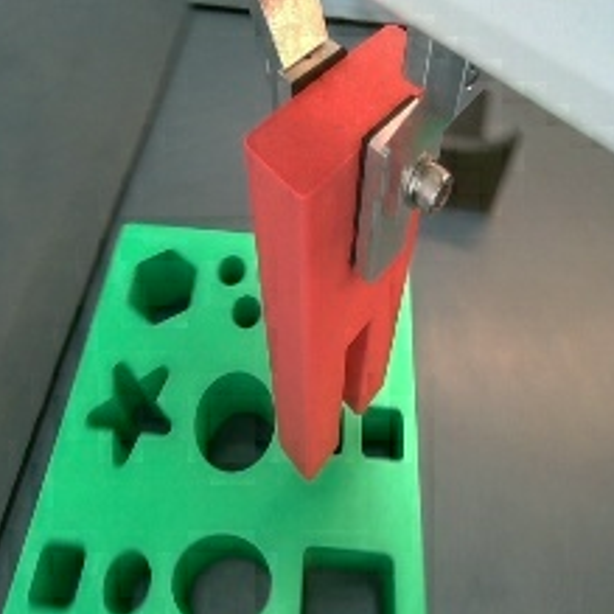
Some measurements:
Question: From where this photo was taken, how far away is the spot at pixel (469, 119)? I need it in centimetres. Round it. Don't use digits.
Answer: Forty-six centimetres.

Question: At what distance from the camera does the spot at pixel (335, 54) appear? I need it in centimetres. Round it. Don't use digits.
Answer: Thirteen centimetres.

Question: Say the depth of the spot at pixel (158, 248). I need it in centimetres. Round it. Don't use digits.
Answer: Thirty-five centimetres.

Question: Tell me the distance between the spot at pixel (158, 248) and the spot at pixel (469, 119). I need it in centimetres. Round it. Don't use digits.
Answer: Thirty-three centimetres.

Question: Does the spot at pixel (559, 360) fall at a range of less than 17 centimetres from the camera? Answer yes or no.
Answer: No.

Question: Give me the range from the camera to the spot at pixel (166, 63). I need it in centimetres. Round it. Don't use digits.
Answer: Fifty-three centimetres.

